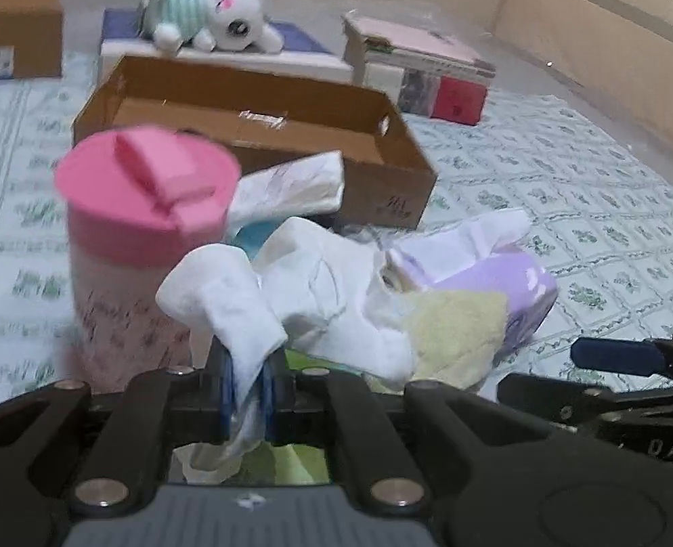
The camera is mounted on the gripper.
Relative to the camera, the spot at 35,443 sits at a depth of 65 mm.
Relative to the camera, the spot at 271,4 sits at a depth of 1173 mm.
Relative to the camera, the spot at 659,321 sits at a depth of 490 mm.
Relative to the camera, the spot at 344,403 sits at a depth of 91 mm.
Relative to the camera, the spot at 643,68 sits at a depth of 1261 mm.
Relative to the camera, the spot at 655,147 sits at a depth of 1156 mm.
